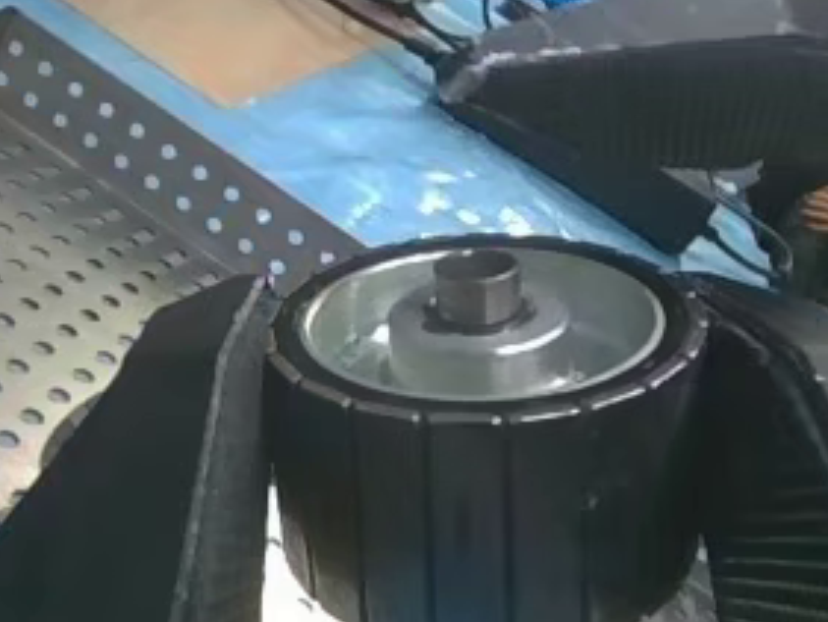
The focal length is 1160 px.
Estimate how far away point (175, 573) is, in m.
0.066
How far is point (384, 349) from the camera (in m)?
0.100
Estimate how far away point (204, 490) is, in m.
0.073
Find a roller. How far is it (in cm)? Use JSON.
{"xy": [484, 434], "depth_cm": 8.5}
